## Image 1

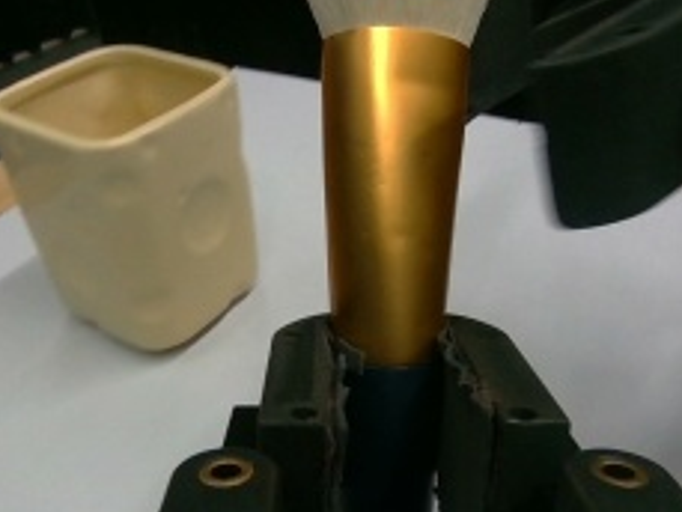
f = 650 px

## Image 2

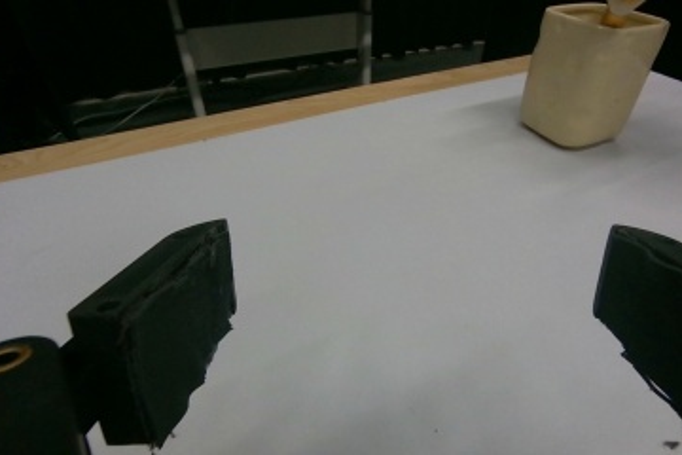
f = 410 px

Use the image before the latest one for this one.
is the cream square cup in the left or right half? left
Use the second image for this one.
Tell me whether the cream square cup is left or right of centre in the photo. right
